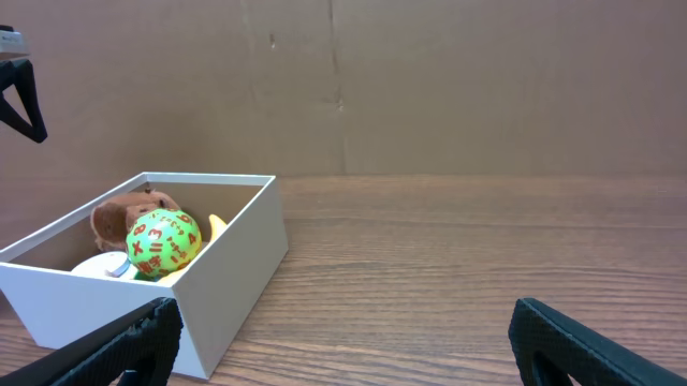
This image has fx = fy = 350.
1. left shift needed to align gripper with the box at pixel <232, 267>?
yes
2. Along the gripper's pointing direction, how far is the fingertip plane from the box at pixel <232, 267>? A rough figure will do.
approx. 18 centimetres
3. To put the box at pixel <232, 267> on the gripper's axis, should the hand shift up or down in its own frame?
down
